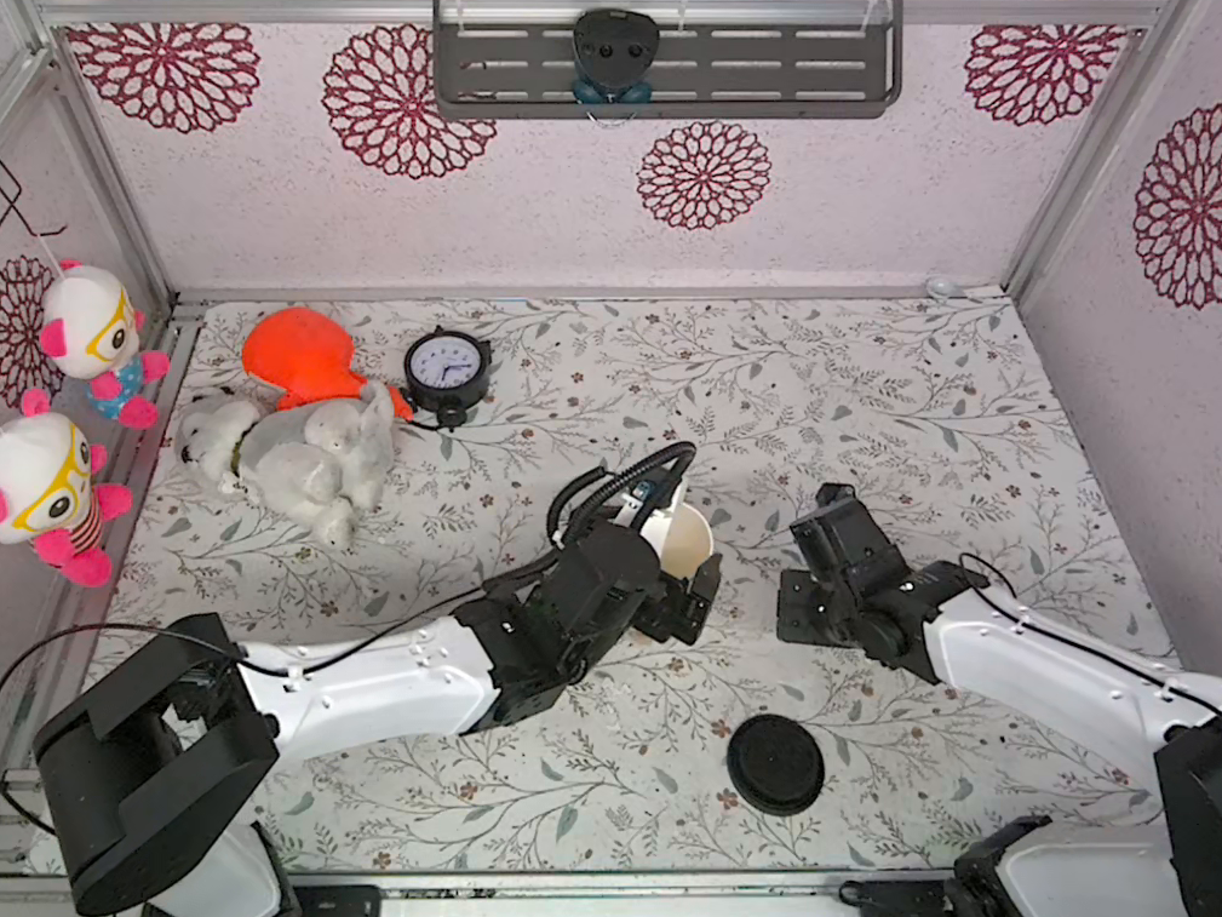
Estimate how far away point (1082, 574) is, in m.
0.978
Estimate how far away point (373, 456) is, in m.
0.986
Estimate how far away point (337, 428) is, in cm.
94.7
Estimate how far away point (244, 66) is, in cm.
101.5
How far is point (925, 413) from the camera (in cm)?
111.9
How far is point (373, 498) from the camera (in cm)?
101.3
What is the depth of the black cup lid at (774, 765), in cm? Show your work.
Endpoints: (724, 765), (825, 765)
True span ≈ 9.3 cm
Span in pixels = 825 - 724 = 101 px
Focal length ≈ 900 px
Distance from the camera = focal length · true span / span in pixels = 900 · 9.3 / 101 = 82.9 cm
